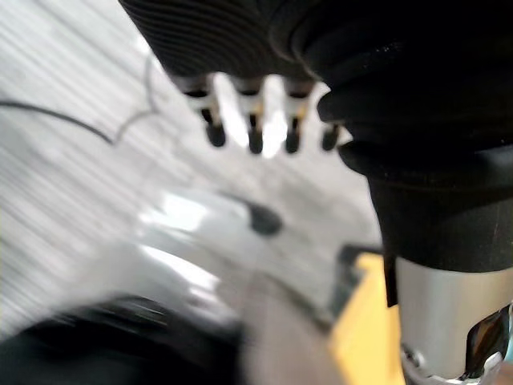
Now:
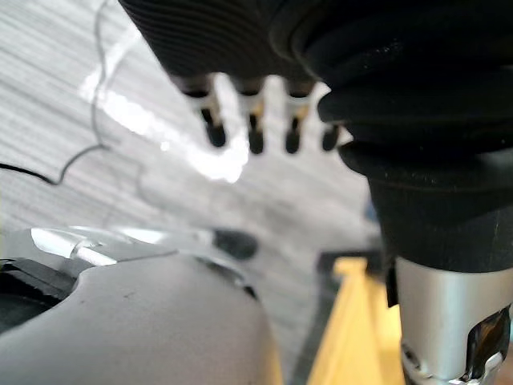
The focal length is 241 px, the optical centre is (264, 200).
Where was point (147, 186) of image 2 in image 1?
[186, 150]
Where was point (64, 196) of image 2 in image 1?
[111, 145]
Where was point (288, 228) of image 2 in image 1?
[316, 213]
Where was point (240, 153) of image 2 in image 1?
[282, 129]
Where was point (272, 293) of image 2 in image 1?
[289, 274]
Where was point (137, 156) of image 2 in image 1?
[182, 117]
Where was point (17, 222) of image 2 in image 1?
[67, 161]
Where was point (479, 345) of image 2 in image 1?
on the gripper
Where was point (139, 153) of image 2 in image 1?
[184, 114]
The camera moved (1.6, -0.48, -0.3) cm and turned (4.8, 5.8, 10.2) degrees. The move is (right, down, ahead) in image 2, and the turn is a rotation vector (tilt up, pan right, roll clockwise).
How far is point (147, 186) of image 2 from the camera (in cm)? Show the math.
Match in image 1: (186, 150)
Lens distortion: small
Corrected for the turn = (186, 150) rotated by (-4.8, -5.8, -10.2) degrees = (153, 186)
Shift in x = 153 - 147 = 6 px, too small to triangulate
Estimated depth ~ 52.1 cm
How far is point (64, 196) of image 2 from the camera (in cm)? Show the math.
Match in image 1: (111, 145)
Lens distortion: small
Corrected for the turn = (111, 145) rotated by (-4.8, -5.8, -10.2) degrees = (70, 194)
Shift in x = 70 - 64 = 6 px, too small to triangulate
Estimated depth ~ 48.5 cm
